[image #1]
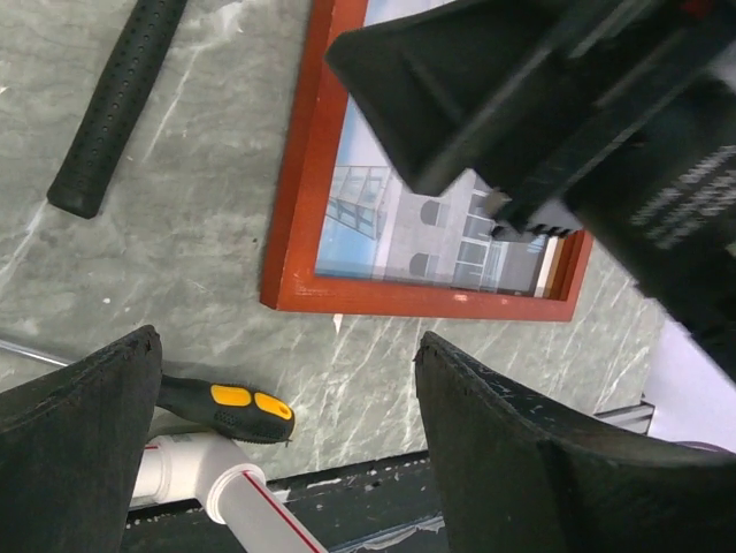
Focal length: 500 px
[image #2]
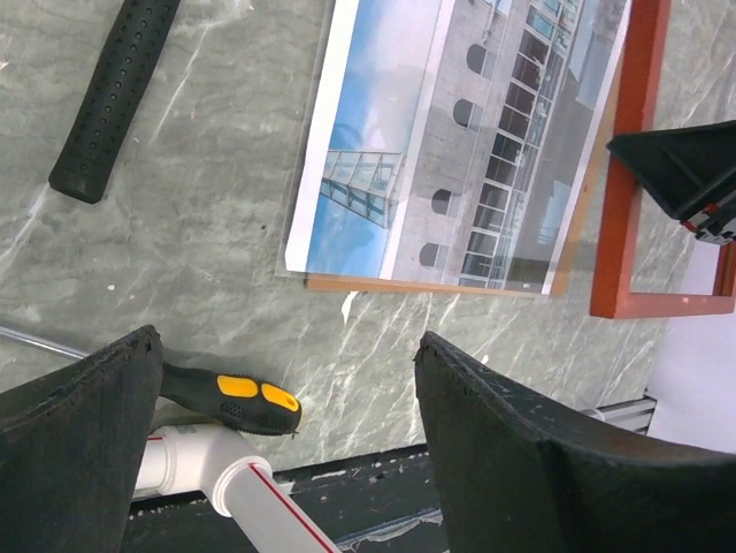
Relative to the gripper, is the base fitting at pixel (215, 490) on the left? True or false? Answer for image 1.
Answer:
true
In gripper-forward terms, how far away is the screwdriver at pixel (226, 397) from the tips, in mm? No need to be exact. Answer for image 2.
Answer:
The screwdriver at pixel (226, 397) is 33 millimeters ahead.
